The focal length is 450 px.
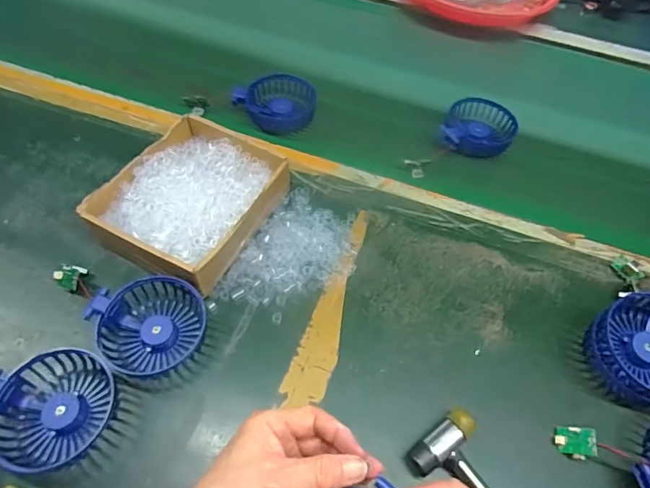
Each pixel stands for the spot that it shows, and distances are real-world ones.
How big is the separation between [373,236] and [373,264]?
34 millimetres

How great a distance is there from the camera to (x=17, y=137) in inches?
21.79

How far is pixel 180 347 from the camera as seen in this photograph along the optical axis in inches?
16.40

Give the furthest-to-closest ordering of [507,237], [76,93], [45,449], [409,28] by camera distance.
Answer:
[409,28], [76,93], [507,237], [45,449]

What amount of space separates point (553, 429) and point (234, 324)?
0.978 ft

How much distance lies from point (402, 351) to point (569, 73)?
1.849 feet

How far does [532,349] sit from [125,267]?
1.340 feet

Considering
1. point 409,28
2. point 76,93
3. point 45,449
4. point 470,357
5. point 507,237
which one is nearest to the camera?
point 45,449

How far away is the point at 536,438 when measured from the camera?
0.387m

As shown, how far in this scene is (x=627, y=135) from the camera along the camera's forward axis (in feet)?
2.337

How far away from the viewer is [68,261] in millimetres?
462

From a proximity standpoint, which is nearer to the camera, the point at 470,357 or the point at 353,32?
the point at 470,357

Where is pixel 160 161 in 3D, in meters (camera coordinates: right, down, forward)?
(-0.170, -0.086, 0.474)

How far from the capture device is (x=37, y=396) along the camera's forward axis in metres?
0.391

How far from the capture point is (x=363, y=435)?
389 mm

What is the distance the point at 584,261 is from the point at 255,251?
350mm

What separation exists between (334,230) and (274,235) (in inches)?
2.51

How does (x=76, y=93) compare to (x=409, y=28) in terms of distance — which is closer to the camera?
(x=76, y=93)

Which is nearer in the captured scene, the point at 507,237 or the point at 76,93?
the point at 507,237

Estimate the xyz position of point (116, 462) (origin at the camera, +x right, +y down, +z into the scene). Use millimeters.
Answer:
(-166, 174, 373)

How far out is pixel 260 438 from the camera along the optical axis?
312 mm

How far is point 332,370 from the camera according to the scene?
414 mm

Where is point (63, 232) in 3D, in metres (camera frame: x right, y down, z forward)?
(-0.271, -0.012, 0.481)
